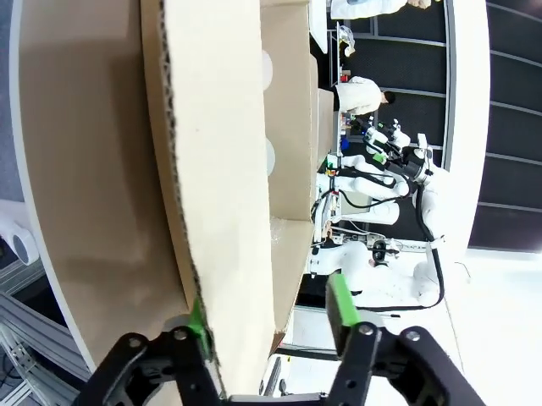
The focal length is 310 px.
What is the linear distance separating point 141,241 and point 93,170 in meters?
0.08

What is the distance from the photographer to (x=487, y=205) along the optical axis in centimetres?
429.8

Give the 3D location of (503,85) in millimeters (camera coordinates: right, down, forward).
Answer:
(3575, -1866, 3463)

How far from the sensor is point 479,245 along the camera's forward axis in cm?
460.4

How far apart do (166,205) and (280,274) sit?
19.5 centimetres

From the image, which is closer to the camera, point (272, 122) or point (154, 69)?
point (154, 69)

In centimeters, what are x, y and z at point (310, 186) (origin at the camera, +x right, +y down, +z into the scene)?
(6.4, -3.4, 48.8)

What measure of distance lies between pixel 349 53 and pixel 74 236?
15.683 ft

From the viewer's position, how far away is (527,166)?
3817mm

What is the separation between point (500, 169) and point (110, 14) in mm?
5466

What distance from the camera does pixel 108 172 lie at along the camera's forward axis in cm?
20.3

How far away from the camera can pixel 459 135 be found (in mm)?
3938

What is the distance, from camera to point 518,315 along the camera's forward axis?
310.6 cm

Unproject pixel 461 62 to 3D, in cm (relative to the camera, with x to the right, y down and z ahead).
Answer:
(278.8, -211.5, 349.5)

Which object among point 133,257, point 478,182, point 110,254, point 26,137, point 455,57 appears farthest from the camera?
point 478,182

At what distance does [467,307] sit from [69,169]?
465.7 cm

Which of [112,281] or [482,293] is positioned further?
[482,293]

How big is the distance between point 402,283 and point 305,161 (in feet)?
3.09

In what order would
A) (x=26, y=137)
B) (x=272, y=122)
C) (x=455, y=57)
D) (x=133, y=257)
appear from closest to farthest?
1. (x=26, y=137)
2. (x=133, y=257)
3. (x=272, y=122)
4. (x=455, y=57)

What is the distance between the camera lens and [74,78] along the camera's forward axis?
0.518ft

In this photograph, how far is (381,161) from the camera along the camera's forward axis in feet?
3.09

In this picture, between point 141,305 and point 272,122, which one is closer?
point 141,305

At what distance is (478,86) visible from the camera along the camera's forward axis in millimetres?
3557
